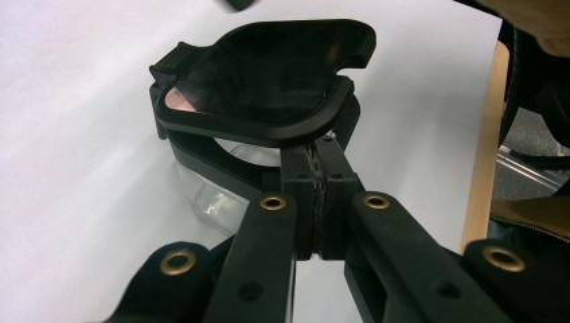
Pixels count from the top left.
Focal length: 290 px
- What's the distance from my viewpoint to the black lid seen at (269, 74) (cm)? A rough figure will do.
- Close to 13 cm.
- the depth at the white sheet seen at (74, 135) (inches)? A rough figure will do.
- Approximately 8 in.
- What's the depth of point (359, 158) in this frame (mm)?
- Its depth is about 234 mm.
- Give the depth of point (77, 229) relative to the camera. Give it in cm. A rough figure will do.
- Roughly 17 cm from the viewpoint.
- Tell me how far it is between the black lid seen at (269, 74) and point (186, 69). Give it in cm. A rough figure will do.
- It's about 4 cm.
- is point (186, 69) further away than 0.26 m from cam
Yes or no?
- No.
